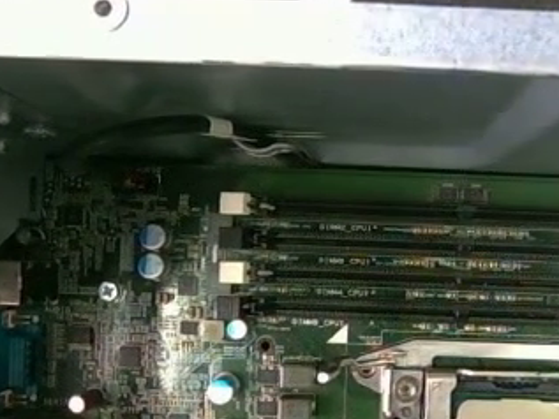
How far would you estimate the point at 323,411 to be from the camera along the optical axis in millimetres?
216

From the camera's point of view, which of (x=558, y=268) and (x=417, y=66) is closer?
(x=417, y=66)

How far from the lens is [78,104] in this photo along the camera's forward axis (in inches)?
6.31

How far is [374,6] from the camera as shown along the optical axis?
0.238 feet

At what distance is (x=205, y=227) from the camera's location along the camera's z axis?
0.224 metres

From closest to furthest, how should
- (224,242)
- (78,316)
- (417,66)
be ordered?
1. (417,66)
2. (224,242)
3. (78,316)

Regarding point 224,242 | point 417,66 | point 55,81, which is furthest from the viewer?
point 224,242

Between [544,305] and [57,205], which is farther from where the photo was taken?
[57,205]

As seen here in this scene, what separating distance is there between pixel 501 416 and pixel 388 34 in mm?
163

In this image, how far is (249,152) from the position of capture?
0.206m

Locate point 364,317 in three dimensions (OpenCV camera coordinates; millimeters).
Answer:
(27, 34, 216)

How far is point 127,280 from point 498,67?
0.174m

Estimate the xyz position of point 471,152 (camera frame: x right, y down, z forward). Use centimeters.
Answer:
(5.3, -1.6, 19.0)

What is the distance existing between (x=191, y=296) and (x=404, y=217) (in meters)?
0.072

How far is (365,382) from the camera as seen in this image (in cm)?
21.5

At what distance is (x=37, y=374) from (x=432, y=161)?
0.140m

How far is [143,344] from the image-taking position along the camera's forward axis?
0.735 ft

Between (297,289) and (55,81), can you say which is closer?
(55,81)

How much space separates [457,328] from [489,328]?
0.033 feet

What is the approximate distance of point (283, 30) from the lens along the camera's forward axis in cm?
7.4

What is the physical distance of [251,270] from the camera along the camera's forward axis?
210 millimetres

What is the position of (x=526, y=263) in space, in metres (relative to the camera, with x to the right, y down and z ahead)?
(0.077, 0.017, 0.211)
